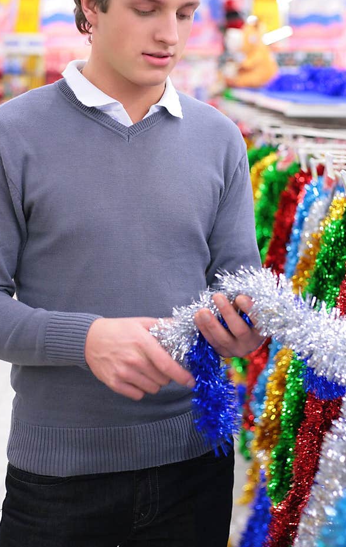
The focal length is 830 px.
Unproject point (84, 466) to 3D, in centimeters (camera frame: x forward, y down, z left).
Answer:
(136, 31, 14)

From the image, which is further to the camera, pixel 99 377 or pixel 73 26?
pixel 73 26

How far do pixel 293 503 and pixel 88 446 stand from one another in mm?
349

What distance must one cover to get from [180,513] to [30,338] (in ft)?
1.43

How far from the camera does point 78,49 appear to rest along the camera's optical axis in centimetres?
1342

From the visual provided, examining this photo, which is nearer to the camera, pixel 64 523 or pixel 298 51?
pixel 64 523

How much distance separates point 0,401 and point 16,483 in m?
3.59

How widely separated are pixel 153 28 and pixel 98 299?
0.44 metres

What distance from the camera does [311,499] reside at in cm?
93

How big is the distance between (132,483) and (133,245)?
0.39 meters

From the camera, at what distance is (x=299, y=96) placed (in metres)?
4.15

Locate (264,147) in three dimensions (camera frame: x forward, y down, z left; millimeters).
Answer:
(3151, -484, -349)

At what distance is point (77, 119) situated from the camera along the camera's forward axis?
138cm

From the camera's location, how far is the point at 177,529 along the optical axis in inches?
56.4

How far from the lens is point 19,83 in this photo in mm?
10573

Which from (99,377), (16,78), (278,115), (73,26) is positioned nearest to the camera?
(99,377)

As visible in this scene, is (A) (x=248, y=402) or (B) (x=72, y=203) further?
(A) (x=248, y=402)

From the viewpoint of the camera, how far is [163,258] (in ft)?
4.56

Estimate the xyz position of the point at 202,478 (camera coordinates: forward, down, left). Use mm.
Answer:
(1469, 359, -52)

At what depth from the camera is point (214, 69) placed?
13044 mm

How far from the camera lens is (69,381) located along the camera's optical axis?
4.51 ft

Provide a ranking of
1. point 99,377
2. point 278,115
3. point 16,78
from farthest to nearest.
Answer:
point 16,78
point 278,115
point 99,377

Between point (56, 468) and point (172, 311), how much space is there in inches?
12.4
